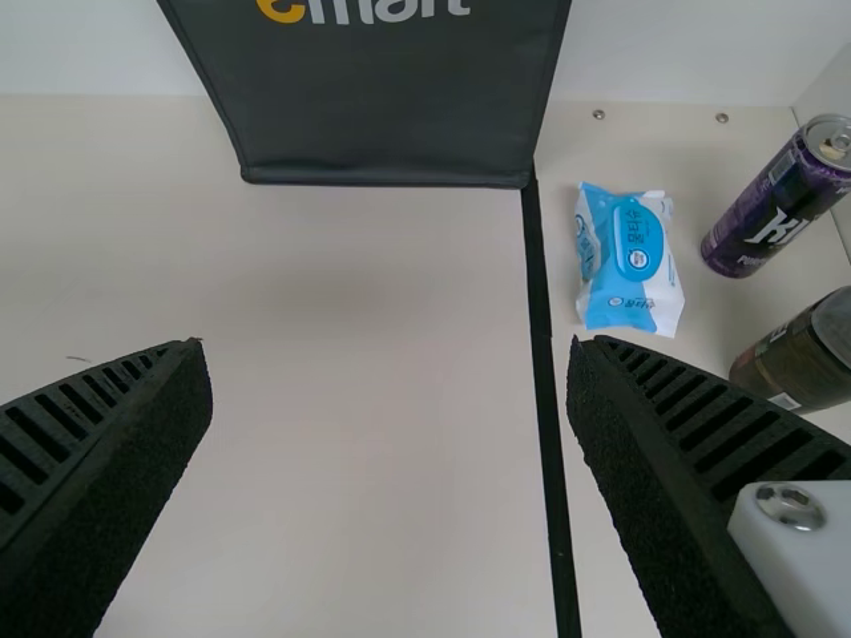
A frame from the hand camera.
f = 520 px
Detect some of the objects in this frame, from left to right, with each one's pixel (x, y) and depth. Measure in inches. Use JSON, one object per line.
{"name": "black emart bag", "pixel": [343, 92], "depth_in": 17.5}
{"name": "blue wet wipes pack", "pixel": [629, 278], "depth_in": 17.3}
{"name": "brown jar", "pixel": [803, 366], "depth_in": 14.4}
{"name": "purple drink can", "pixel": [810, 174], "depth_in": 15.0}

